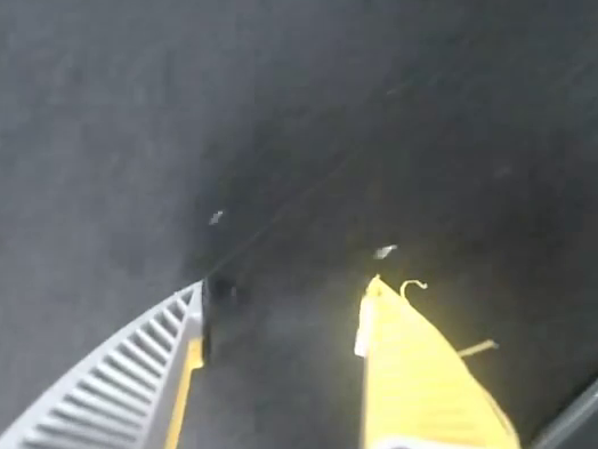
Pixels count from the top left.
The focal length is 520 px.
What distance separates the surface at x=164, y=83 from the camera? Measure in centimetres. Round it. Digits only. 11
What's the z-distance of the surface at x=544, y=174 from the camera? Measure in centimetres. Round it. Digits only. 13
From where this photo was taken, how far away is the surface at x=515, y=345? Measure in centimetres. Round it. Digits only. 14
